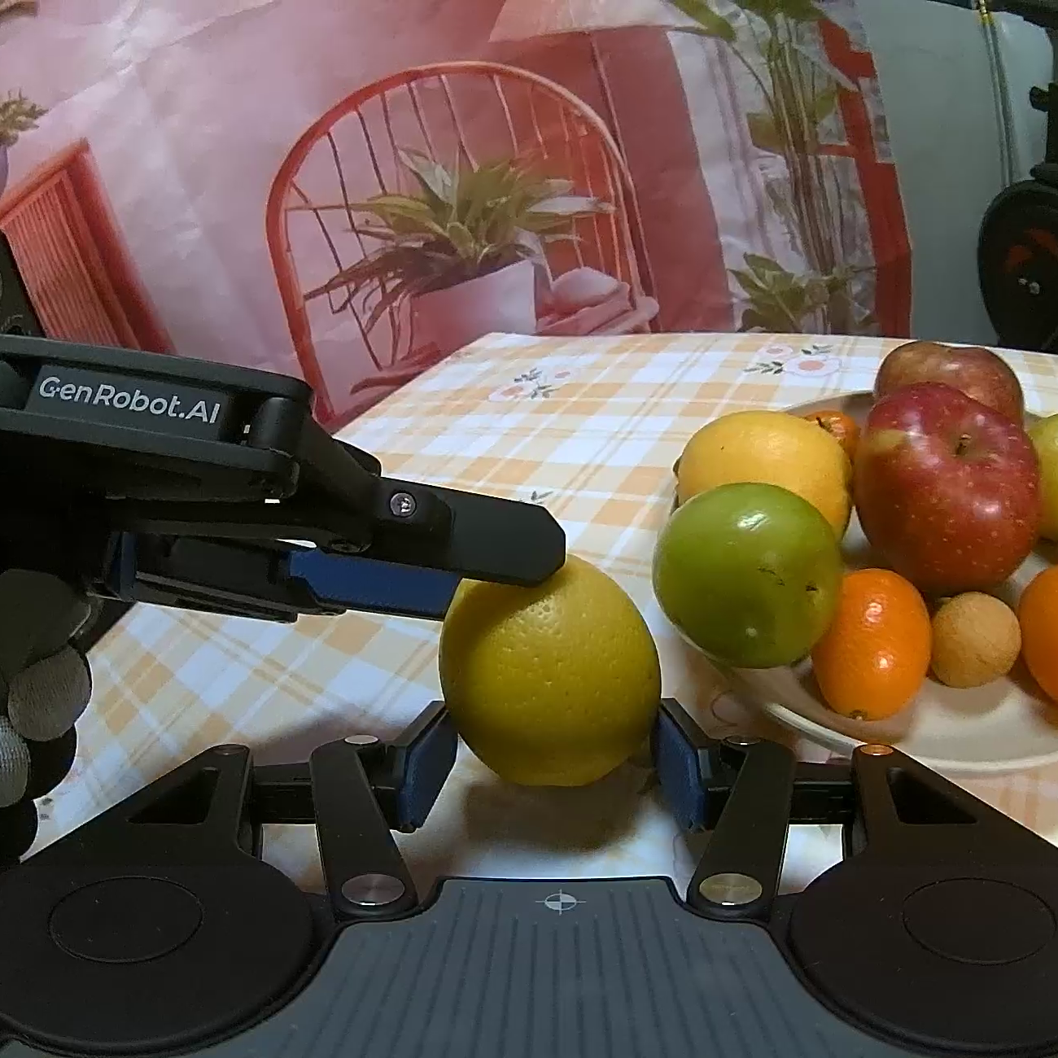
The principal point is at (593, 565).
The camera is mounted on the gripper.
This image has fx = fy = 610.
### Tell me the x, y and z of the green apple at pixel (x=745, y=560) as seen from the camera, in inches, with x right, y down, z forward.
(1.7, -0.1, 5.2)

